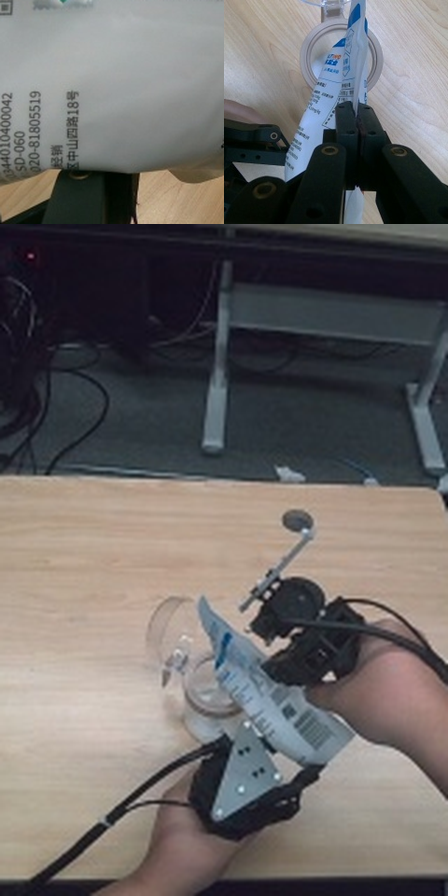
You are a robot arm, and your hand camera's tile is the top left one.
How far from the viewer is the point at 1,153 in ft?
0.218

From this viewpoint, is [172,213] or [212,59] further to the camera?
[172,213]

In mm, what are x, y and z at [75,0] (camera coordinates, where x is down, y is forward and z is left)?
(-26, 66, 8)

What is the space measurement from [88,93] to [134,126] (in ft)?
0.041

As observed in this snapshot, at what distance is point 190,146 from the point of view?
0.067 m

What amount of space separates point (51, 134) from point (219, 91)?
0.130 ft

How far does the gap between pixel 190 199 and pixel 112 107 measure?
16.8cm

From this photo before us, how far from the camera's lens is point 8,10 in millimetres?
68

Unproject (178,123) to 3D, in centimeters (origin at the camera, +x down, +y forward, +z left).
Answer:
(0.3, 6.3, -1.6)

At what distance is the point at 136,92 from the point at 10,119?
2.9cm

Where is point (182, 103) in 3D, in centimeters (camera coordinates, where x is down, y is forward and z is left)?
(-0.2, 6.2, -1.6)

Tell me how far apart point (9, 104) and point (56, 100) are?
0.42 inches

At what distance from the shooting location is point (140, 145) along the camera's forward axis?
6.5 centimetres

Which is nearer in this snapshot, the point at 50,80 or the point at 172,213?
the point at 50,80

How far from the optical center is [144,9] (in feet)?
0.202

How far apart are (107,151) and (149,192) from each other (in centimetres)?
16.3

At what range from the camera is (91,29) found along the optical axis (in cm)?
6.4

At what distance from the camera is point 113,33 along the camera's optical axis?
0.062 m

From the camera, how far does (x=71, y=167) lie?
0.219ft

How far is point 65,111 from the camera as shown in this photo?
6.3 centimetres
